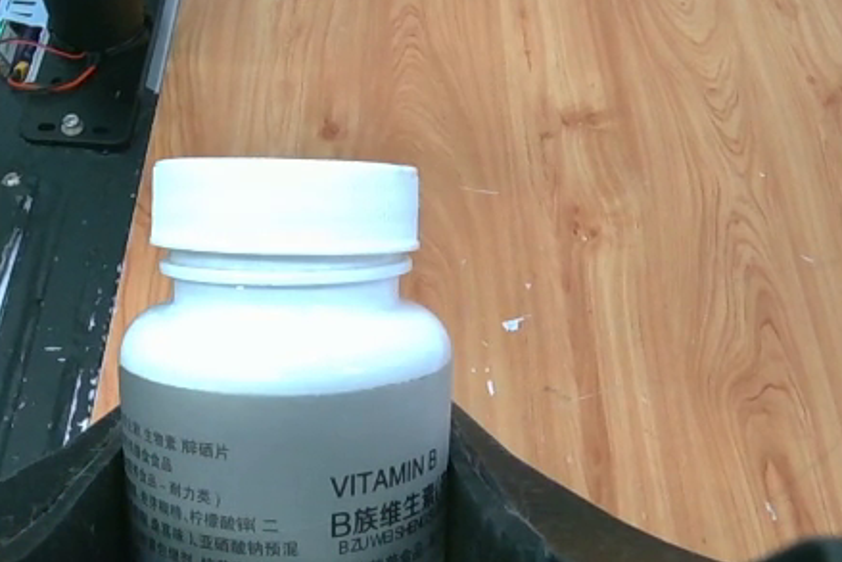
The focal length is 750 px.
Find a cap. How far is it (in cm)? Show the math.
Location: (275, 206)
Edges: (152, 206), (417, 206)
Size in pixels = 417 - 152 = 265 px
Actual size: about 3.6 cm
Depth = focal length * actual size / size in pixels = 750 * 3.6 / 265 = 10.2 cm
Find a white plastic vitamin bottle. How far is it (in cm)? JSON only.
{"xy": [286, 388], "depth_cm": 9.0}
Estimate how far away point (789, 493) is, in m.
0.38
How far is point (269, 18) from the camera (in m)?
0.54
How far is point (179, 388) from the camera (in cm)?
9.4
